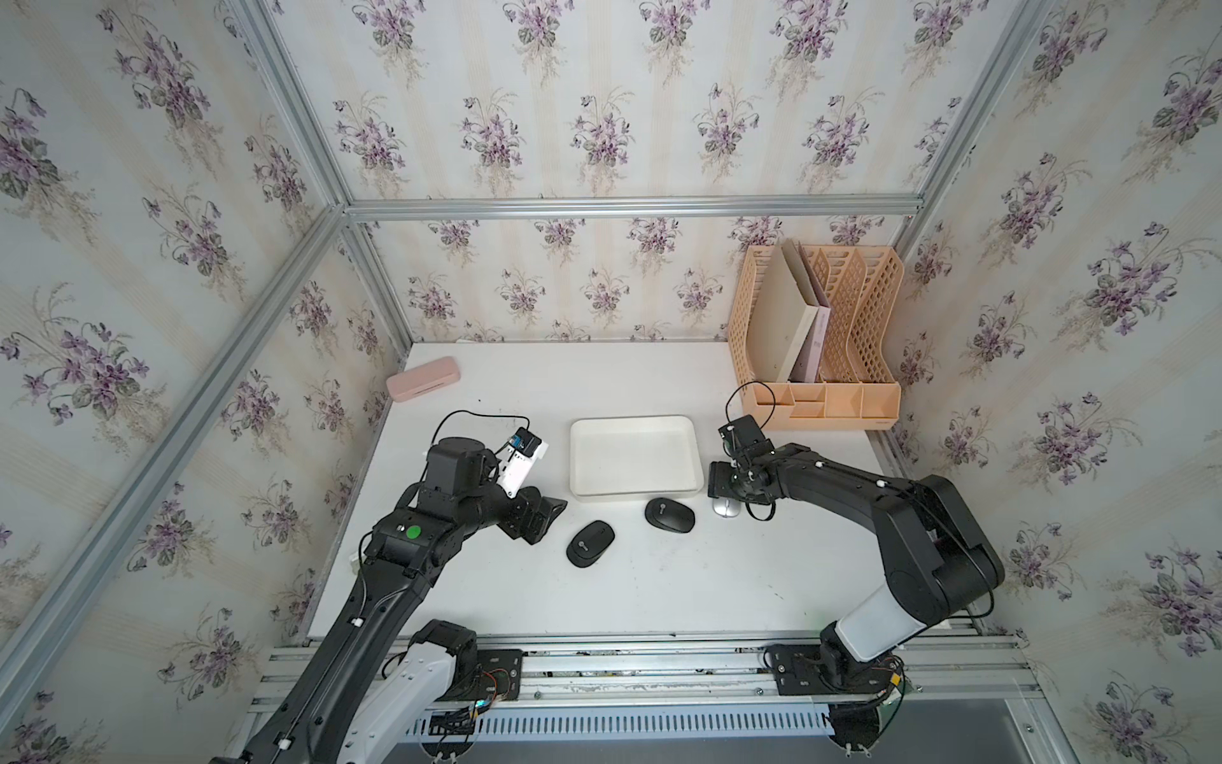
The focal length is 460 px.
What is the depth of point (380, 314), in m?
1.141
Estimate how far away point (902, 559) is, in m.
0.467
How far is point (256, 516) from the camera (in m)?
0.751
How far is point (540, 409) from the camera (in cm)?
109.5
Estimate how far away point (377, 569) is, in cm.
48.2
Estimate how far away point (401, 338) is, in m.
1.215
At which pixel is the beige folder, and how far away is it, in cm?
(783, 305), 100.3 cm
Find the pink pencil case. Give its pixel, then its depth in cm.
(413, 381), 111.5 cm
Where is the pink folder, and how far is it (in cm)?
(807, 368), 100.2 cm
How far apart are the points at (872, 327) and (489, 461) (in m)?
0.951
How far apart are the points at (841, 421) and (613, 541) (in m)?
0.571
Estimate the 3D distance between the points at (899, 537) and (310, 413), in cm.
96.8
